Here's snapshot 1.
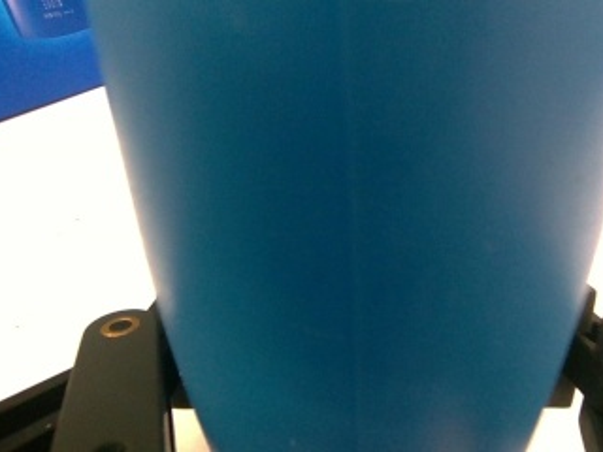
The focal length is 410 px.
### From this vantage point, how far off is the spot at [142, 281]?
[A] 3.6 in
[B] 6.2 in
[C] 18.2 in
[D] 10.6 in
B

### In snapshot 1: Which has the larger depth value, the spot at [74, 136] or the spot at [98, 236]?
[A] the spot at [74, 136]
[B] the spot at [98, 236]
A

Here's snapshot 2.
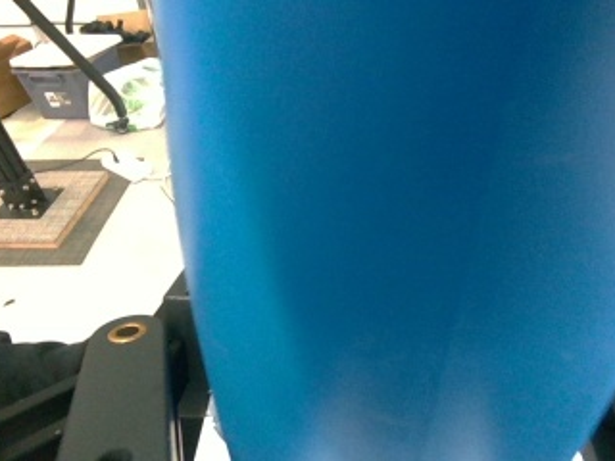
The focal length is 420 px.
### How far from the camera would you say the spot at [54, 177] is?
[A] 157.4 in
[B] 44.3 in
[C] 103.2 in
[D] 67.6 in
D

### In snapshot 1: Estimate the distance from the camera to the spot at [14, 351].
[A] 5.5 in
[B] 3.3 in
A

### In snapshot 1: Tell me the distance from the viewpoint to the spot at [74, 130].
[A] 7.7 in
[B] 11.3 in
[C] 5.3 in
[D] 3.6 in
B

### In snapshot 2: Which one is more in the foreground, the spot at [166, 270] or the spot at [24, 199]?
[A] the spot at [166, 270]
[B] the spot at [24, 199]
A

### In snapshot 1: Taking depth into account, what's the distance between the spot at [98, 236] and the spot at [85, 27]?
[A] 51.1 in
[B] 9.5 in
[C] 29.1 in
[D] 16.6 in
B

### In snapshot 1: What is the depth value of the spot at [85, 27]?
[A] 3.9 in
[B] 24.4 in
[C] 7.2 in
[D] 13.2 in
D

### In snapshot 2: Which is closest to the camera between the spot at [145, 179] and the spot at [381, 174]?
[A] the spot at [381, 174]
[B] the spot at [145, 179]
A

